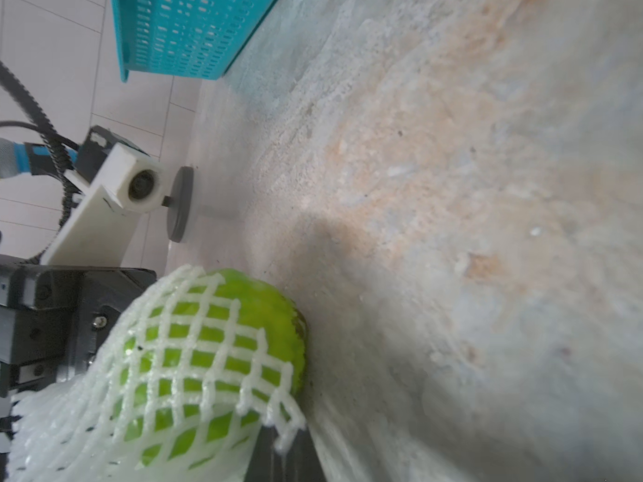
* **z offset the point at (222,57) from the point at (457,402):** 9.2in
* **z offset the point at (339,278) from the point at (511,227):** 1.9in
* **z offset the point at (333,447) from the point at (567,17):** 1.5in
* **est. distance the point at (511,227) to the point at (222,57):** 12.8in
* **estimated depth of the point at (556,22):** 3.1in
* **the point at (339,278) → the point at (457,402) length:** 2.3in
